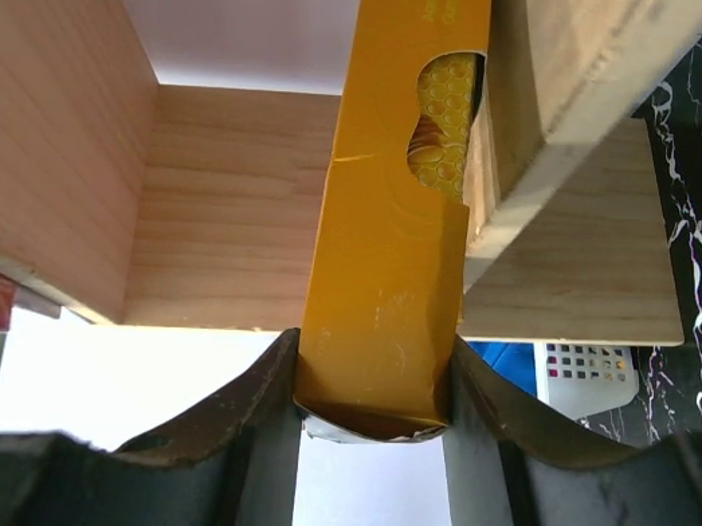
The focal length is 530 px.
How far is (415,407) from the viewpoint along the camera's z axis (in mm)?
114

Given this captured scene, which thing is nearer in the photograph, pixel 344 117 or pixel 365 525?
pixel 344 117

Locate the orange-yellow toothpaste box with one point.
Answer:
(395, 208)

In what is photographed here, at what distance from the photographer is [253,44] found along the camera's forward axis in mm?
397

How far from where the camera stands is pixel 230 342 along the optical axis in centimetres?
112.0

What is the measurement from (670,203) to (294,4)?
1.066 ft

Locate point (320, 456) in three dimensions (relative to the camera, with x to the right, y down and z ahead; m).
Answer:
(-0.061, 0.389, 1.054)

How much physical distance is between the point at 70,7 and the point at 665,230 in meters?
0.438

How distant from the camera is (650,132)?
17.27 inches

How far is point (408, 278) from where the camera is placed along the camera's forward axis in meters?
0.122

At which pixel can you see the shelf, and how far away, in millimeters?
[228, 196], 404 millimeters

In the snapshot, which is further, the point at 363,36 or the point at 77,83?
the point at 77,83

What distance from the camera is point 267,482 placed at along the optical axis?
8.3 centimetres

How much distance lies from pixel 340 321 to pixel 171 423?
0.160ft

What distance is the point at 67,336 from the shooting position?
1.104 meters

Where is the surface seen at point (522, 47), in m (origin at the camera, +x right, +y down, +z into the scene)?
(0.051, -0.064, 0.154)

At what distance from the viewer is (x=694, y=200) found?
378mm
